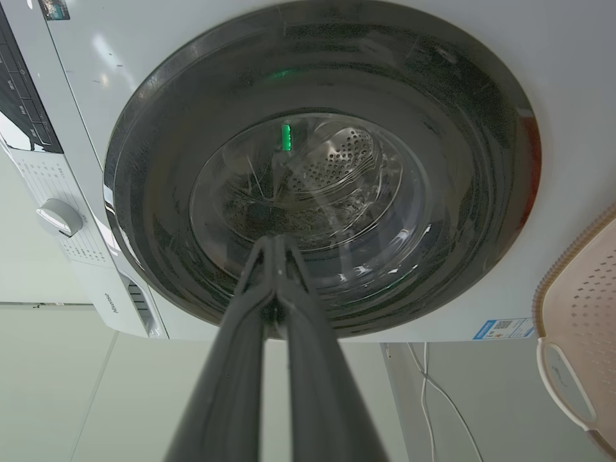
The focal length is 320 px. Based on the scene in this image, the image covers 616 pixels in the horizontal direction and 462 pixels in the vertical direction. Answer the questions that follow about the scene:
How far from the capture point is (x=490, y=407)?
0.860 m

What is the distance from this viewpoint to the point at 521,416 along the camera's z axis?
75.2 centimetres

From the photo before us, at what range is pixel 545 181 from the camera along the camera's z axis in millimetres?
422

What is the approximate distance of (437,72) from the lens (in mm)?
282

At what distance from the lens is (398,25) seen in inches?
9.87

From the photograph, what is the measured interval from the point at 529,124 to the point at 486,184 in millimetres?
68

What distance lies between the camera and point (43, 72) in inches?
11.24

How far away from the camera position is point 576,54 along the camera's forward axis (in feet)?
1.072

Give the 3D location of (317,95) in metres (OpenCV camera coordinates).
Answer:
(0.009, -0.127, 0.298)

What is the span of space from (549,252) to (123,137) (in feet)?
1.953

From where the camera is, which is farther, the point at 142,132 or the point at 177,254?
the point at 177,254

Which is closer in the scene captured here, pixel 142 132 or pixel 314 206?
pixel 142 132

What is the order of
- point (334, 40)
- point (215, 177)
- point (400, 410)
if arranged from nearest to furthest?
point (334, 40) < point (215, 177) < point (400, 410)

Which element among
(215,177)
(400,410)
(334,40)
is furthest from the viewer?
(400,410)

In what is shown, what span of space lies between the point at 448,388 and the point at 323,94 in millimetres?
1094

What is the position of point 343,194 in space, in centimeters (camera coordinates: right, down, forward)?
(4.9, -5.3, 45.4)

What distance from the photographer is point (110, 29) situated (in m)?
0.262

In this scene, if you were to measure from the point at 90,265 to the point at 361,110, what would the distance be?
0.459 meters

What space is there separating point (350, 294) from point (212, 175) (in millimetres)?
293

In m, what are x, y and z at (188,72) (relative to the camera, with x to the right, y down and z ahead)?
(-0.101, -0.136, 0.258)

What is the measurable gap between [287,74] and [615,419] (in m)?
0.569

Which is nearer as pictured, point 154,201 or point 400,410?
point 154,201

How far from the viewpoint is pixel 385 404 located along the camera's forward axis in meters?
1.304
